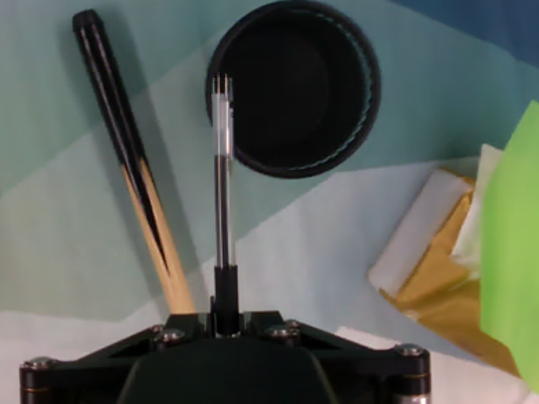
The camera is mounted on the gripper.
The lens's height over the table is 41.1cm.
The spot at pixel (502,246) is 7.1cm above the table.
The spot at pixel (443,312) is 5.0cm above the table.
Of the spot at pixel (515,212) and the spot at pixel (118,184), the spot at pixel (118,184) is lower.
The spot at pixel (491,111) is 0.0cm above the table.
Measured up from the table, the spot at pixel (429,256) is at 5.2cm.
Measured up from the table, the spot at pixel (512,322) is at 8.4cm.
